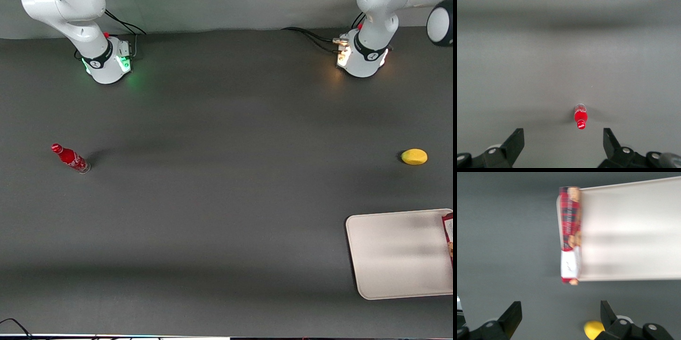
the red cookie box at (x=570, y=234) z distance from camera (centimeters): 33
the lemon at (x=594, y=329) depth from viewpoint (centimeters): 46
camera depth of the tray at (x=631, y=231) (centimeters): 36
